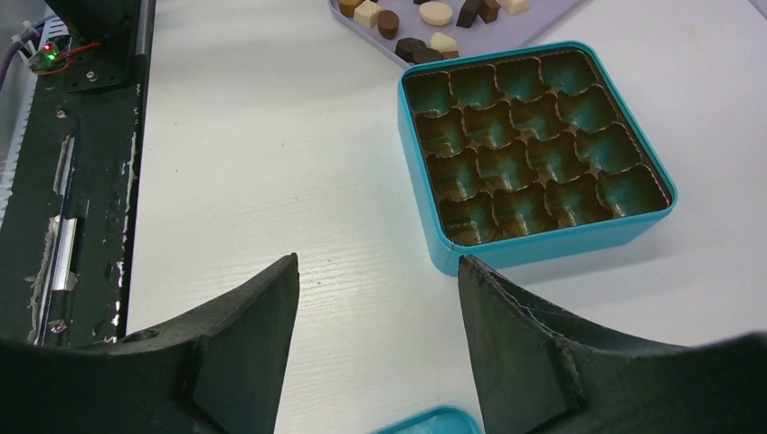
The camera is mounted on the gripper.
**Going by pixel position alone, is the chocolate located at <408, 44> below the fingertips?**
No.

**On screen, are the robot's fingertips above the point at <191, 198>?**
No.

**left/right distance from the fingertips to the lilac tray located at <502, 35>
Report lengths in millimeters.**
Right 139 millimeters.

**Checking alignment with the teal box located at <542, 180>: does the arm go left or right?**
Right.

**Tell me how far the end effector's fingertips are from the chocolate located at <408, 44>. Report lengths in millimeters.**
343 millimeters.

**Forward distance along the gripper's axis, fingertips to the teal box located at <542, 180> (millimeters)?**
136 millimeters.

